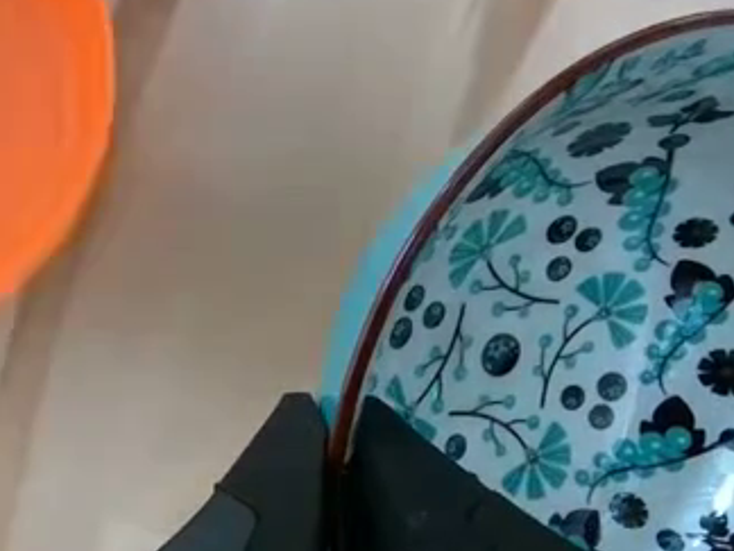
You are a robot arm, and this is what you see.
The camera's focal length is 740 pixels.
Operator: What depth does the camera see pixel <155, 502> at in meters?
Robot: 0.205 m
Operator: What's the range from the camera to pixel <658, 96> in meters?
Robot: 0.132 m
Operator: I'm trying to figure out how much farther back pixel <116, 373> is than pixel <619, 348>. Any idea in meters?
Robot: 0.038 m
